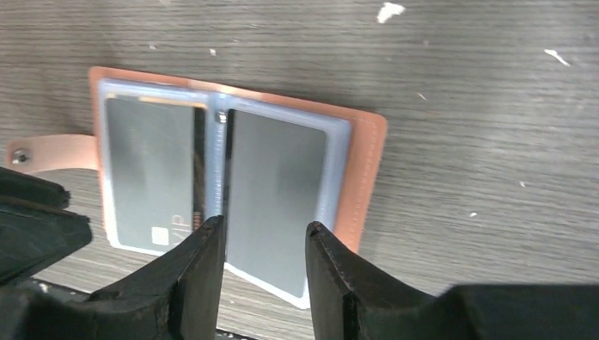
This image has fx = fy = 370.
Input: Checking: how far is the point at column 20, row 6 from my camera right now in cm? Reply in plain English.
Output: The camera is separated from the point at column 20, row 6 by 20.0 cm.
Input: Checking: how far is the point at column 313, row 231 from my camera right now in cm? Reply in plain English.
Output: The camera is separated from the point at column 313, row 231 by 12.8 cm.
Input: Checking: how far is the point at column 172, row 64 from my camera right now in cm? Reply in plain English.
Output: The camera is separated from the point at column 172, row 64 by 18.8 cm.
Input: Checking: how far is the point at column 223, row 21 from my camera right now in cm? Reply in plain English.
Output: The camera is separated from the point at column 223, row 21 by 17.5 cm.
Input: Checking: how far is the point at column 112, row 10 from my camera right now in cm? Reply in plain English.
Output: The camera is separated from the point at column 112, row 10 by 18.7 cm.
Input: Checking: how far is the point at column 494, row 172 from my camera right now in cm? Reply in plain English.
Output: The camera is separated from the point at column 494, row 172 by 16.7 cm.
